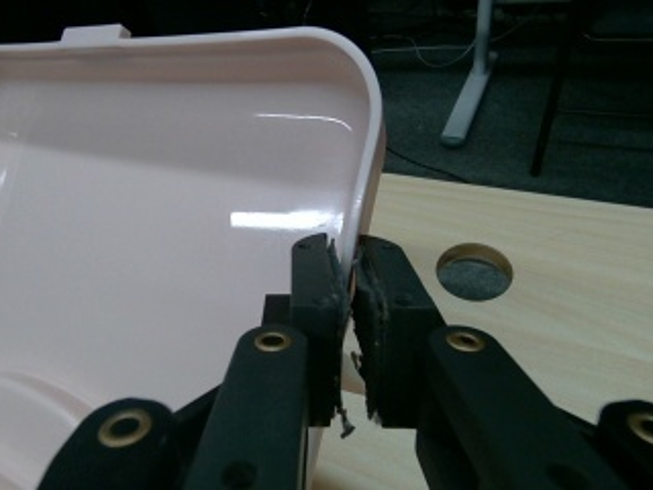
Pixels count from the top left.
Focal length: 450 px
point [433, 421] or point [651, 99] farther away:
Point [651, 99]
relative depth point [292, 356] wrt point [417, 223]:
-27.8 cm
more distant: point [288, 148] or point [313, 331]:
Point [288, 148]
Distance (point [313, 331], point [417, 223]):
27.9 cm
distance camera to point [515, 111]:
140.1 cm
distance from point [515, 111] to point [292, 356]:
152.1 cm
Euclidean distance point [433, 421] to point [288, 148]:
11.6 cm
